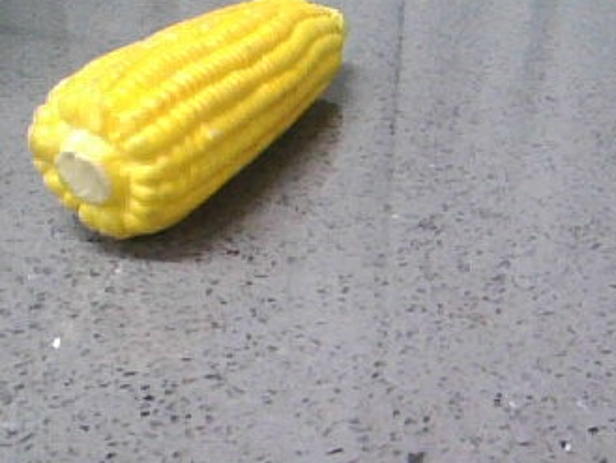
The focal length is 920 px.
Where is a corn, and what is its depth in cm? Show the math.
Location: (137, 135)
Edges: (145, 39), (245, 164)
Size in the image = sqrt((245 - 145)**2 + (164 - 39)**2) = 160 px
Actual size ~ 4.7 cm
Depth = focal length * actual size / size in the image = 920 * 4.7 / 160 = 27.0 cm
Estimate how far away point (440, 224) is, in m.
0.301
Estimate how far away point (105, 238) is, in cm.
27.9
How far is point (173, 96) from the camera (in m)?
0.263
